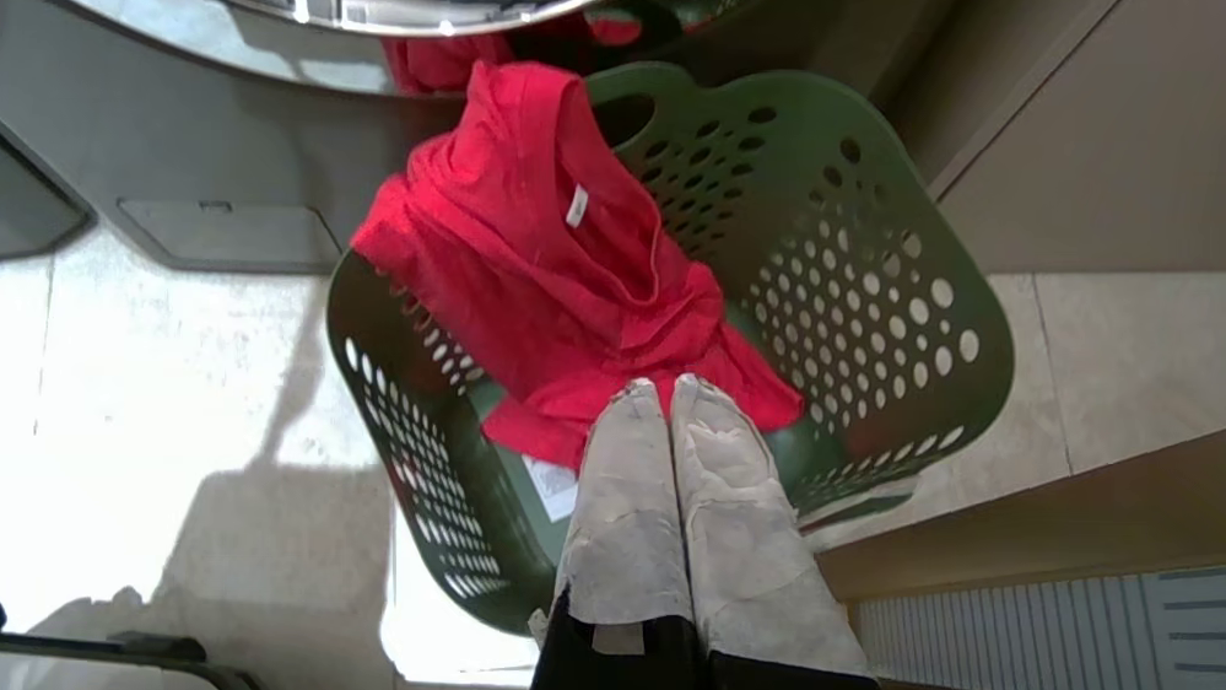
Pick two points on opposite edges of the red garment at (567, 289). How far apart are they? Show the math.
Physical size ≈ 17.3 cm
Edges: (472, 355), (662, 224)
Apparent size = sqrt((662 - 472)^2 + (355 - 224)^2) = 231 px
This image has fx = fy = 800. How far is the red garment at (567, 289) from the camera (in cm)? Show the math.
Depth = focal length * physical size / apparent size = 800 * 17.3 / 231 = 59.9 cm
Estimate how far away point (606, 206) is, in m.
0.55
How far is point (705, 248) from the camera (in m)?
0.71
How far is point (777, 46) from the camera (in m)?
0.51
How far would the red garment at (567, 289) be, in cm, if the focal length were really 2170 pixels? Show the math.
Depth = focal length * physical size / apparent size = 2170 * 17.3 / 231 = 162.5 cm
